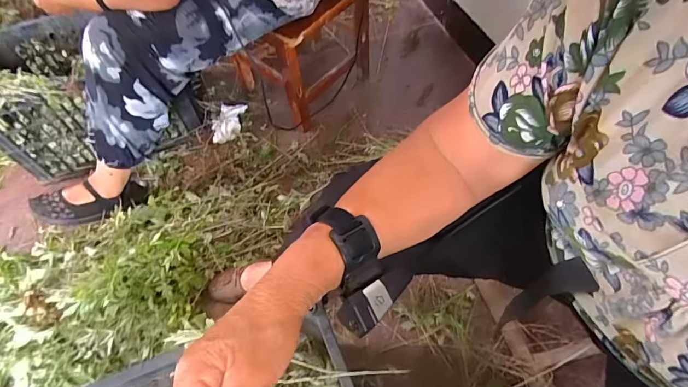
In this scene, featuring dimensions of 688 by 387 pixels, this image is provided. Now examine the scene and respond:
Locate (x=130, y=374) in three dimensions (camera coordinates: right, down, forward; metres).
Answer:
(-0.270, 0.229, 0.494)

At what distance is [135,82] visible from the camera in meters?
0.729

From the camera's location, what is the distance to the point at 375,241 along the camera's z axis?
32.3 cm

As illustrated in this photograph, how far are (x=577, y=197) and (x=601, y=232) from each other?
2.7 centimetres

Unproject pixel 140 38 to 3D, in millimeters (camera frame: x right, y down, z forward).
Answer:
(-364, -278, 699)

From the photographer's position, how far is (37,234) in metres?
0.952

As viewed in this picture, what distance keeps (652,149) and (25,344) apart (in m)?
0.989

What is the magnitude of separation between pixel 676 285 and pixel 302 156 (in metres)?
0.890

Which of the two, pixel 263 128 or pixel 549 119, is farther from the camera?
pixel 263 128

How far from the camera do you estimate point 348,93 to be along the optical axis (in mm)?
1136

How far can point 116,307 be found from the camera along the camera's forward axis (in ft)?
2.499

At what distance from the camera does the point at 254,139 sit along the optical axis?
42.79 inches

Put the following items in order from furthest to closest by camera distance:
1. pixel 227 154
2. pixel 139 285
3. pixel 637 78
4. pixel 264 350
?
pixel 227 154
pixel 139 285
pixel 264 350
pixel 637 78

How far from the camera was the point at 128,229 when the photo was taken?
86.7 centimetres

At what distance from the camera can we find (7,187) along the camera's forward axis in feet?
3.437

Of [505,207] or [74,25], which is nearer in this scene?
[505,207]

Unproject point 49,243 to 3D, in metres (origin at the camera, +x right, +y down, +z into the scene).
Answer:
(-0.692, 0.117, 0.916)

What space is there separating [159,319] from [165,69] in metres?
0.499

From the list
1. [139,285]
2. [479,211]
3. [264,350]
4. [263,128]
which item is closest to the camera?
[264,350]

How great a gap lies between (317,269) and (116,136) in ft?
2.201

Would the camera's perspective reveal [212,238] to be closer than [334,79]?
Yes

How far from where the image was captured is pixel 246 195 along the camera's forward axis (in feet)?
3.088

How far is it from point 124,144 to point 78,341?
1.278 feet
